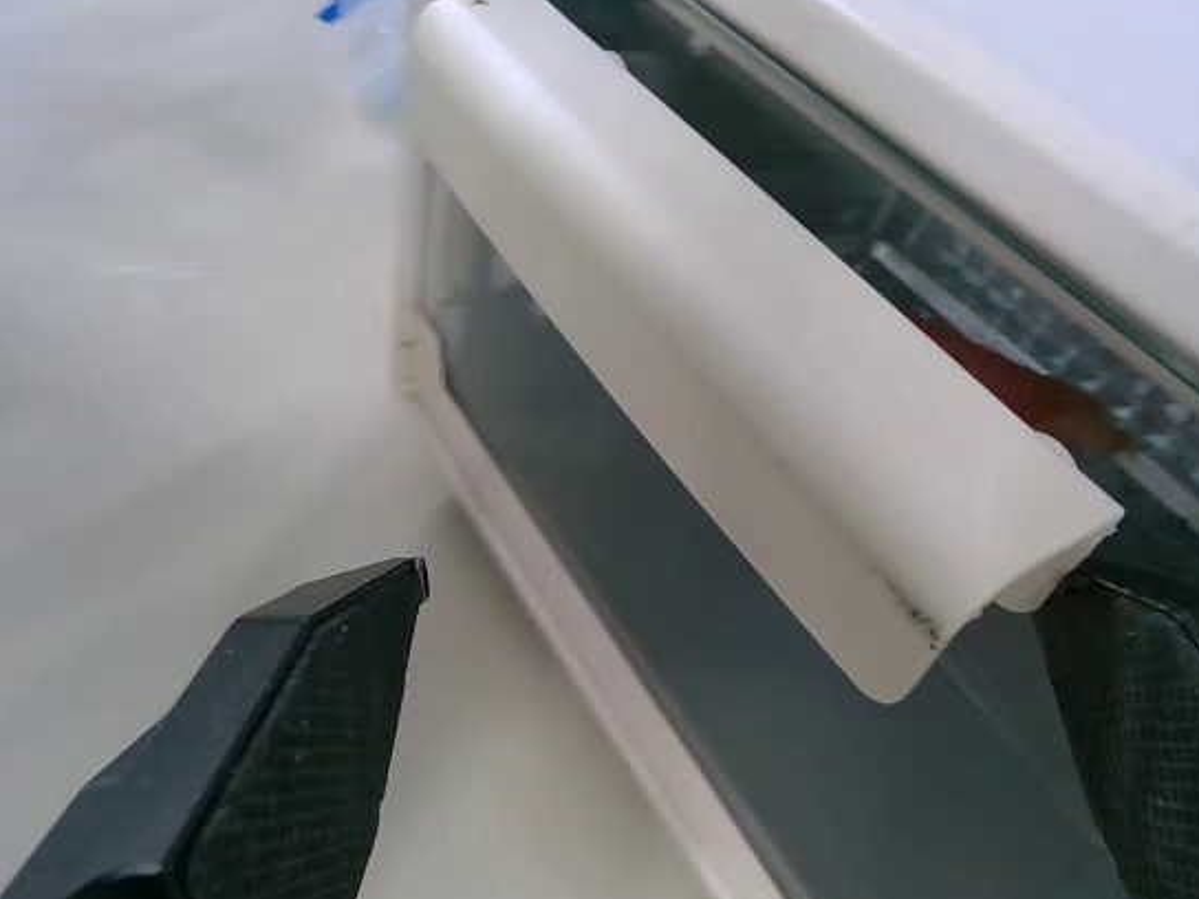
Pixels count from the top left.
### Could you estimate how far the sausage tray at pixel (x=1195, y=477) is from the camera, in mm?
91

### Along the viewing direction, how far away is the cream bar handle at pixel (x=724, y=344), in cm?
9.2

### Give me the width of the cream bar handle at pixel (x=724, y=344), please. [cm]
3.1

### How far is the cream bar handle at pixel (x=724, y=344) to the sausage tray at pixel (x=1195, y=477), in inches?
2.0

